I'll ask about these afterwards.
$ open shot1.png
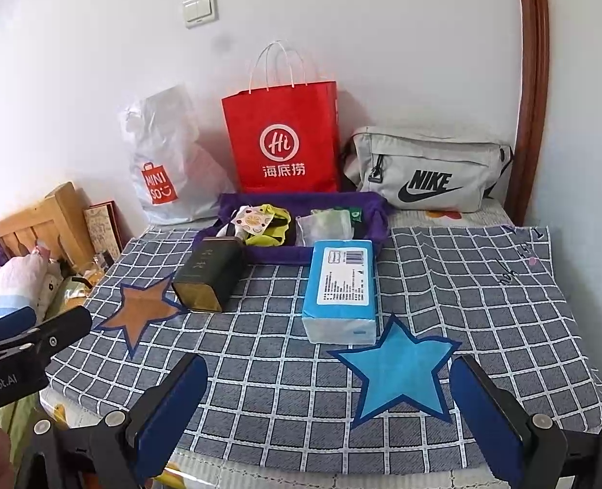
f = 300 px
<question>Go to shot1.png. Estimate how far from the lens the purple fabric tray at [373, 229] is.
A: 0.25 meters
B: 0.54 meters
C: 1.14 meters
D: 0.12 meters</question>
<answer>B: 0.54 meters</answer>
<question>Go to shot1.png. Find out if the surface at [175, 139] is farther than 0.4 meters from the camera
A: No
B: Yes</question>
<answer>B: Yes</answer>
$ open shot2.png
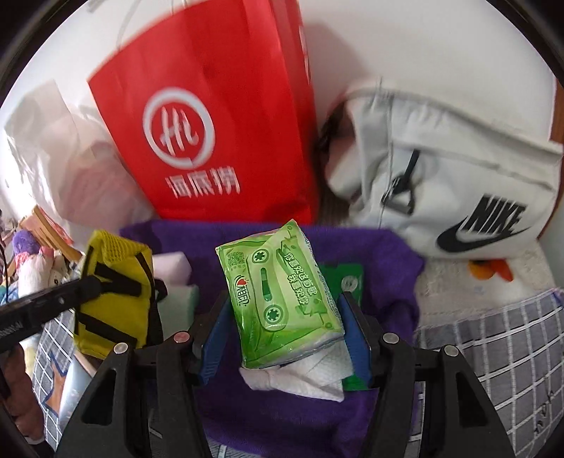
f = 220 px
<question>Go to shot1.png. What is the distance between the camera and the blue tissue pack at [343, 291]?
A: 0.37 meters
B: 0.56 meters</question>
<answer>A: 0.37 meters</answer>
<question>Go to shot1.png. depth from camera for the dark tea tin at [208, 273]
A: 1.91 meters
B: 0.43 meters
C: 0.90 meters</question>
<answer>B: 0.43 meters</answer>
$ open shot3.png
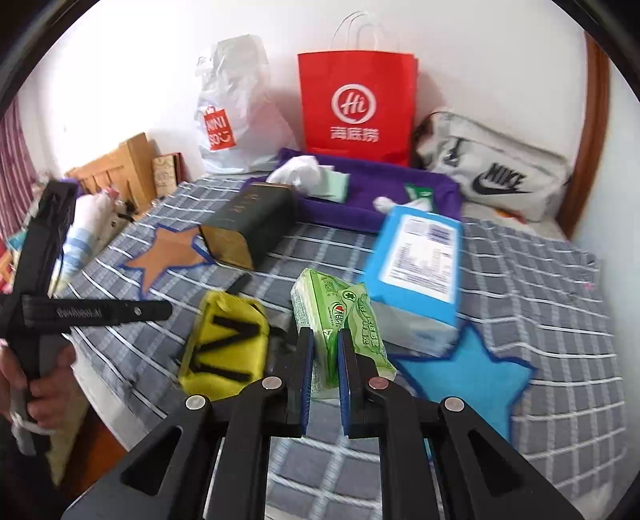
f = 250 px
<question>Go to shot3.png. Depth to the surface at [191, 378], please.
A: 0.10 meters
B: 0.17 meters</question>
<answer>B: 0.17 meters</answer>
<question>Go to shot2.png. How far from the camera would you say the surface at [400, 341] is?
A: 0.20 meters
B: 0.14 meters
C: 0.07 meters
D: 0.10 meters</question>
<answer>C: 0.07 meters</answer>
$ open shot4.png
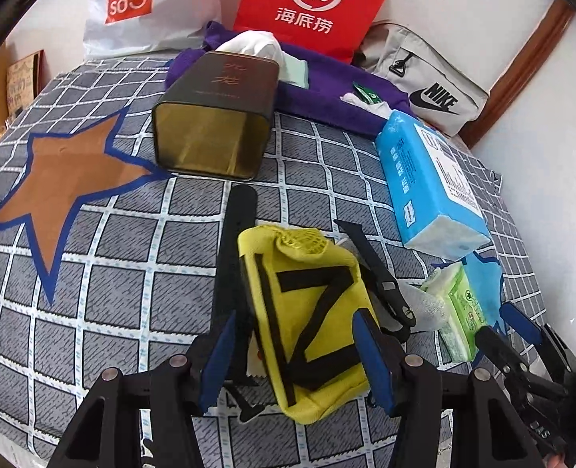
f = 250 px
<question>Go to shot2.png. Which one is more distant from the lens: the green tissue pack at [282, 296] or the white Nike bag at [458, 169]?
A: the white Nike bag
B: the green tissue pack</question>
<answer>A: the white Nike bag</answer>
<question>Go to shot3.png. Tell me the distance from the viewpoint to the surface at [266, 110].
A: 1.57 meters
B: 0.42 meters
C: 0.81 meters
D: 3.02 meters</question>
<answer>B: 0.42 meters</answer>
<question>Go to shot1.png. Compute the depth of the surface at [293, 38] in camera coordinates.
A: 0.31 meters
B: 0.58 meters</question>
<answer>B: 0.58 meters</answer>
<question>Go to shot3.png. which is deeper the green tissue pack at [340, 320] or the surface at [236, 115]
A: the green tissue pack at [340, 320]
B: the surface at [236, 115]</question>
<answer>B: the surface at [236, 115]</answer>
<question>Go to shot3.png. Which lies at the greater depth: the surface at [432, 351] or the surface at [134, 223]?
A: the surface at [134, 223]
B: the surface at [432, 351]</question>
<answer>A: the surface at [134, 223]</answer>
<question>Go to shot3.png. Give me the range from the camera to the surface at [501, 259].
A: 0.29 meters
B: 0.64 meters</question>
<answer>A: 0.29 meters</answer>
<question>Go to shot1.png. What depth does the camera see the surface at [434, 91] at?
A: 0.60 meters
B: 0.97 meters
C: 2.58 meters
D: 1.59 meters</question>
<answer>A: 0.60 meters</answer>
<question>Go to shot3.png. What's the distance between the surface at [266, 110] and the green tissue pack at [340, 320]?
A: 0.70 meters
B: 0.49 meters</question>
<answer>B: 0.49 meters</answer>
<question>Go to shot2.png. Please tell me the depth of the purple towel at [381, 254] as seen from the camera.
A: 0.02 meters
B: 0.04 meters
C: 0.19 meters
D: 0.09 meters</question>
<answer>C: 0.19 meters</answer>
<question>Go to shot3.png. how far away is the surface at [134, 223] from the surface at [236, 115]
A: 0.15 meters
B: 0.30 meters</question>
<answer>B: 0.30 meters</answer>
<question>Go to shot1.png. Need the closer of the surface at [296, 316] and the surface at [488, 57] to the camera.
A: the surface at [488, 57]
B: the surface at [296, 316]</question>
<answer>B: the surface at [296, 316]</answer>
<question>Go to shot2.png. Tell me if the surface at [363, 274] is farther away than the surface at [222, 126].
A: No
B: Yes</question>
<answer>B: Yes</answer>
